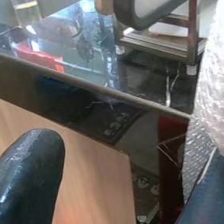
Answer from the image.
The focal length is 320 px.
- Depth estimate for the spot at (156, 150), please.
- 39.6 cm
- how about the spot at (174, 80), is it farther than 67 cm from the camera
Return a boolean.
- False
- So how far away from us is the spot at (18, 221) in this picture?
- 6.6 cm
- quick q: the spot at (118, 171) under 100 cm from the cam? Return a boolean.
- True
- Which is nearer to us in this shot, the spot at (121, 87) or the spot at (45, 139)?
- The spot at (45, 139)
